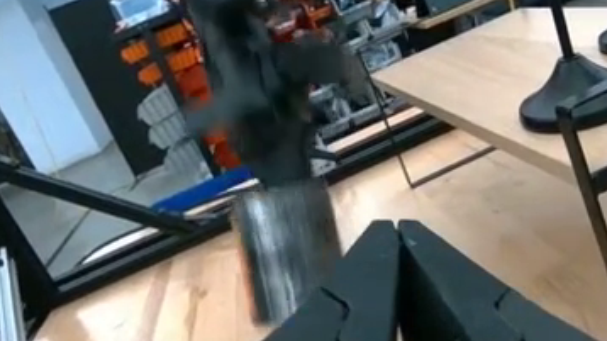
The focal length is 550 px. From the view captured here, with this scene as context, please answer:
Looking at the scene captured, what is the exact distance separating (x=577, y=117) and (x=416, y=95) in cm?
20.4

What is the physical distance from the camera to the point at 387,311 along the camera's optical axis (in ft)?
0.22

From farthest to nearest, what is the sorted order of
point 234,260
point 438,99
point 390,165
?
point 390,165
point 234,260
point 438,99

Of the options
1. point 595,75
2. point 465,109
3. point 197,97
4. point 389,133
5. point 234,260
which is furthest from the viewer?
point 197,97

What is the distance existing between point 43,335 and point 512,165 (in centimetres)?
61.7

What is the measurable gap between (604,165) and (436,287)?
20.0 cm

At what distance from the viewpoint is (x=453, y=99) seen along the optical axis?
41.6 centimetres

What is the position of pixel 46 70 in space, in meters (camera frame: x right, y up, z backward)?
(-2.221, 0.873, -4.843)

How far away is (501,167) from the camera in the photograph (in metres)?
0.61

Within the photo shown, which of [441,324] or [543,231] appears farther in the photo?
[543,231]

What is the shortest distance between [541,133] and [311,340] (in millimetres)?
270

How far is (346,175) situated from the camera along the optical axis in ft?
2.56

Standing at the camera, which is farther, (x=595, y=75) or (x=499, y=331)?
(x=595, y=75)

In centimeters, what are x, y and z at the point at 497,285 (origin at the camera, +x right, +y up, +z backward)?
(2.7, -1.6, -7.4)

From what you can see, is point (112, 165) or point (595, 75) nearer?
point (595, 75)

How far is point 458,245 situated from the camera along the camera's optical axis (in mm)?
505

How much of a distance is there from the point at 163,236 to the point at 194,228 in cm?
5.9

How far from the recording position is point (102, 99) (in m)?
4.50

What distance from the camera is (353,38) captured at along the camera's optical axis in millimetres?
2331

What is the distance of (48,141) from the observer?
4975 mm

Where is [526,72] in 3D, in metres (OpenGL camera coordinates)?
(0.170, 0.075, -0.401)

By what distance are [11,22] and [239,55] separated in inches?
199.73

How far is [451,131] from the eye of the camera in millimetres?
770
